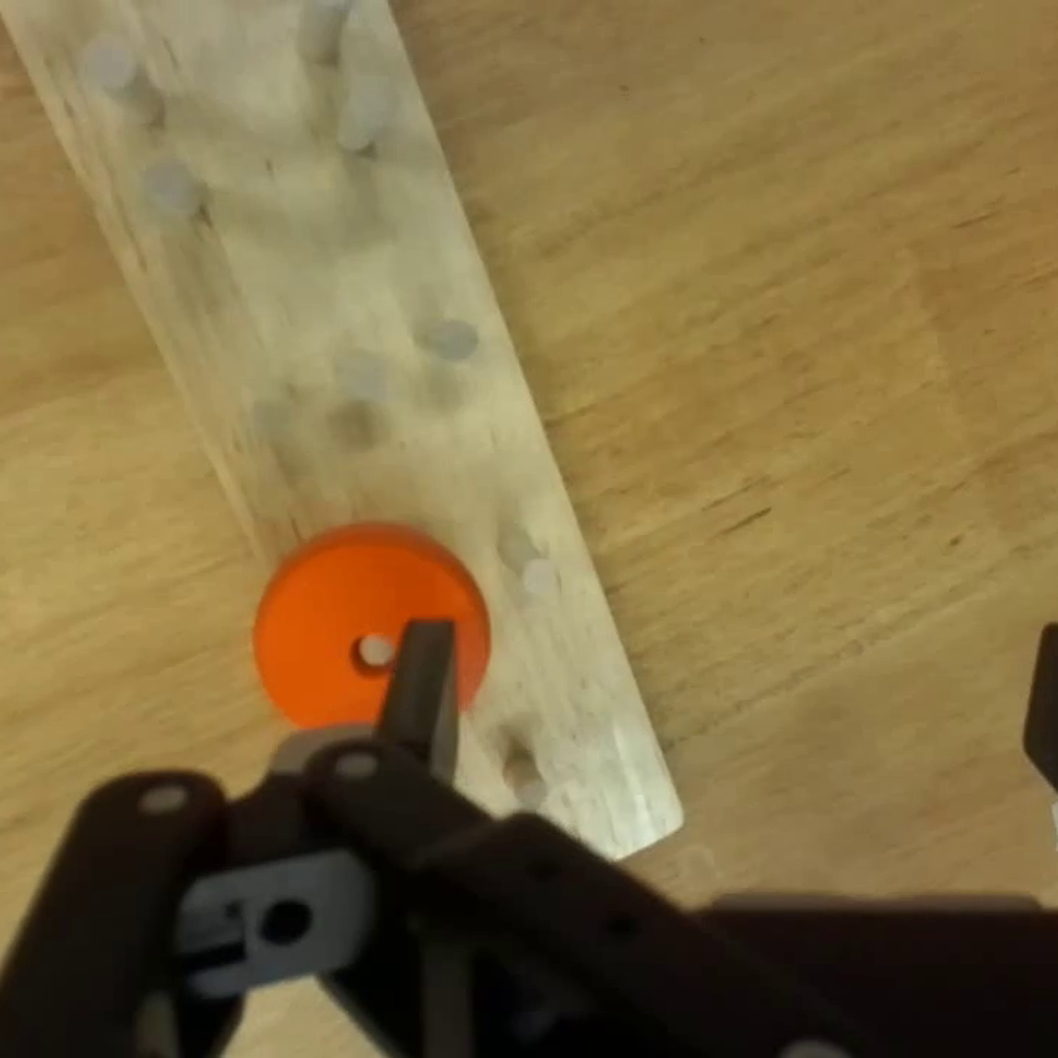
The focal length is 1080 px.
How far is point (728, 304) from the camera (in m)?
0.202
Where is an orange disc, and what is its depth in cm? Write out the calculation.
Location: (369, 578)
Edges: (254, 641), (484, 603)
Span in pixels = sqrt((484 - 254)^2 + (641 - 603)^2) = 233 px
Real span ≈ 3.9 cm
Depth = focal length * real span / span in pixels = 1080 * 3.9 / 233 = 18.1 cm
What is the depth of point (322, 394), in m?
0.177
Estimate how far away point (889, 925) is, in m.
0.094
